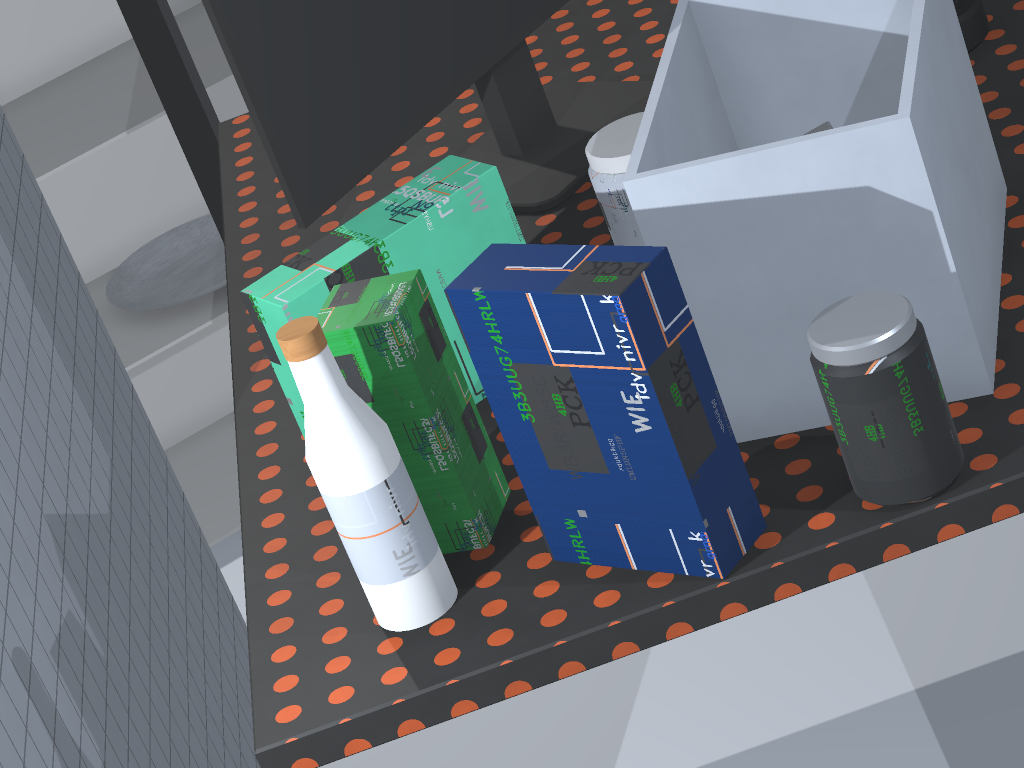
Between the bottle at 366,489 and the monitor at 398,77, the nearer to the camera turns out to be the bottle.
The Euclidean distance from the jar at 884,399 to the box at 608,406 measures eighteen centimetres.
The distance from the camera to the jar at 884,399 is one hundred eighty-one centimetres.
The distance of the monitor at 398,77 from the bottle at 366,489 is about sixty-one centimetres.
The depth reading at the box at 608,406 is one hundred eighty-two centimetres.
